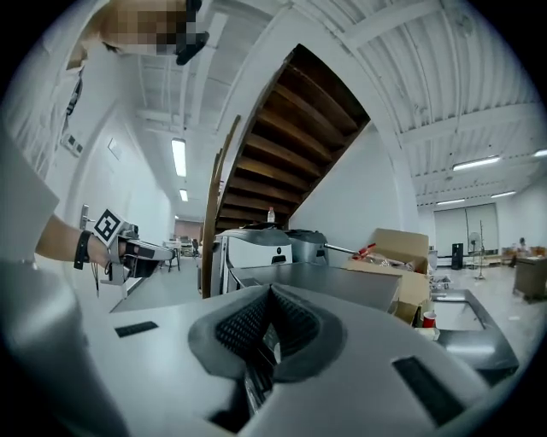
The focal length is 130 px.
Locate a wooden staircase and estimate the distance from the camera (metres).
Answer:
[291,137], 1.224 metres

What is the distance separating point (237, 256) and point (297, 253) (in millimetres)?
696

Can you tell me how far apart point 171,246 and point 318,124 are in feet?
13.86

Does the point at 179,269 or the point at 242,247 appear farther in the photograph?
the point at 179,269

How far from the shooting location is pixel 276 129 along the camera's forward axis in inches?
43.86

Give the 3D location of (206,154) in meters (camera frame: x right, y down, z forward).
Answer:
(-1.233, -1.239, 2.059)

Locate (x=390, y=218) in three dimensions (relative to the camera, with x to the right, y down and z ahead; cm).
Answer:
(123.9, -2.4, 109.1)

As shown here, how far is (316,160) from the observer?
1.59 metres

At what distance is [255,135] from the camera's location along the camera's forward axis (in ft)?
3.82

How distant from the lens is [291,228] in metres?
2.24

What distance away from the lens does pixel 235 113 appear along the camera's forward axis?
1.14 meters

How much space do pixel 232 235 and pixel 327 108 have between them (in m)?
1.58

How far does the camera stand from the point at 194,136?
1598 mm

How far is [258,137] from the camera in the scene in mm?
1180

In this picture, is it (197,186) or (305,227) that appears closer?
(305,227)

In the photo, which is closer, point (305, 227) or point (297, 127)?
point (297, 127)

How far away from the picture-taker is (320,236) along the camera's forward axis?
1.41 m

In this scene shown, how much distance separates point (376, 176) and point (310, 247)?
112.8cm
